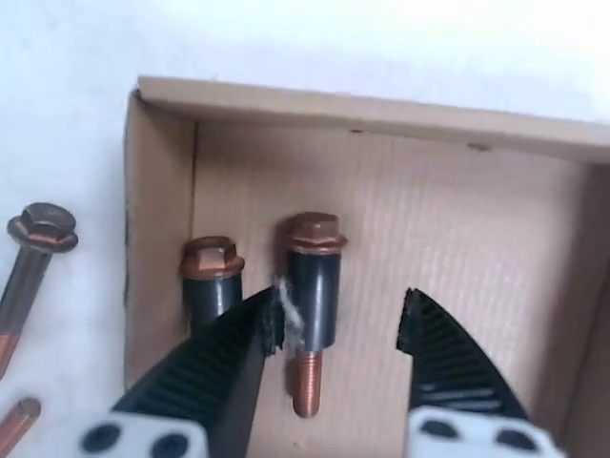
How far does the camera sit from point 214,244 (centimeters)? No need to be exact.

~14 cm

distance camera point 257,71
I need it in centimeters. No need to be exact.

~14 cm

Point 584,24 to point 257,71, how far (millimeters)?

~107 mm

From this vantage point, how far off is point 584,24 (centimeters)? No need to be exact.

~14 cm

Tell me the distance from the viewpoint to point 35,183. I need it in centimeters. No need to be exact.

~15 cm

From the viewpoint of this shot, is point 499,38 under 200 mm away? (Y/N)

Y

